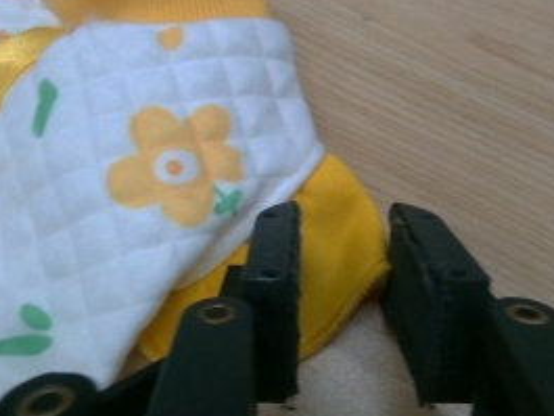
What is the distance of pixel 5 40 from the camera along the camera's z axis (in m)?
0.135

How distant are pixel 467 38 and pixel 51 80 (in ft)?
0.410

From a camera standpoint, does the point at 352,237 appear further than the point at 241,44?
No

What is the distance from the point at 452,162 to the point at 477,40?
5.1 centimetres

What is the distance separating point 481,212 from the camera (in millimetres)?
117

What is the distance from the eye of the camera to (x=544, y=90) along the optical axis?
0.134 meters

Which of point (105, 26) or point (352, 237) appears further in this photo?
point (105, 26)

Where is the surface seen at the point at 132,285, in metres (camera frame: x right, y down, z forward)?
(-0.030, 0.016, 0.096)

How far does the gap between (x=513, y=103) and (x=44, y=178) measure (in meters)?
0.129

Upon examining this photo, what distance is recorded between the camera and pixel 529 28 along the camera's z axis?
0.484 feet

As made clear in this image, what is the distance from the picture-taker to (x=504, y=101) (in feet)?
0.438

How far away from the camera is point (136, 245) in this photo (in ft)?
0.318

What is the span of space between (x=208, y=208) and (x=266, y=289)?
0.115ft

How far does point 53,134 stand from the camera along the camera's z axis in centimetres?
10.7

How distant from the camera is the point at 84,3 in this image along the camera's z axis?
117 mm

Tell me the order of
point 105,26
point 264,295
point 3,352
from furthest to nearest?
point 105,26
point 3,352
point 264,295

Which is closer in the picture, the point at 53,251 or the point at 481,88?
the point at 53,251

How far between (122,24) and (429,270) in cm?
9.6

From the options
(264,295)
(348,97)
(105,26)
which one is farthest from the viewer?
(348,97)

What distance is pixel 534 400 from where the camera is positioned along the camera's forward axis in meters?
0.050

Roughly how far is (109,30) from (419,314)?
98 mm

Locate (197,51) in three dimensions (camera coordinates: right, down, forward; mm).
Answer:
(-19, -38, 111)

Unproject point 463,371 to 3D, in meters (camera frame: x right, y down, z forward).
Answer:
(0.030, 0.026, 0.070)
